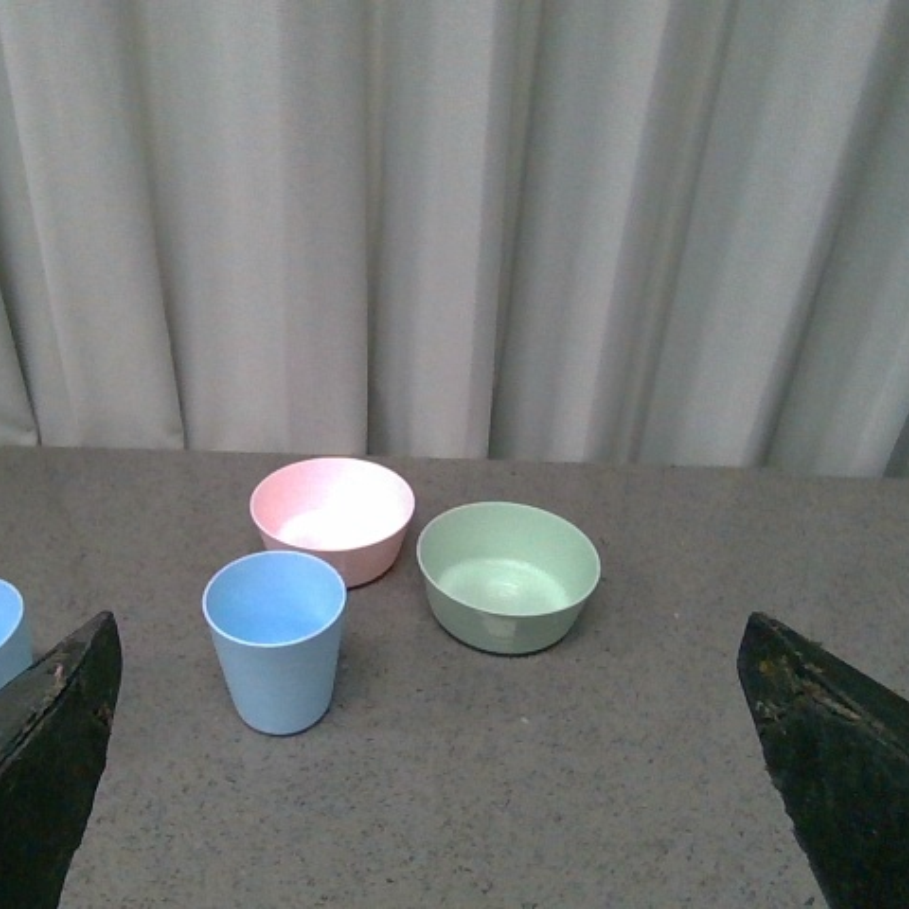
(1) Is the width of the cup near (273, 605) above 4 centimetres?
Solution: yes
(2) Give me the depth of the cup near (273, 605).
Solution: The z-distance from the camera to the cup near (273, 605) is 0.450 metres.
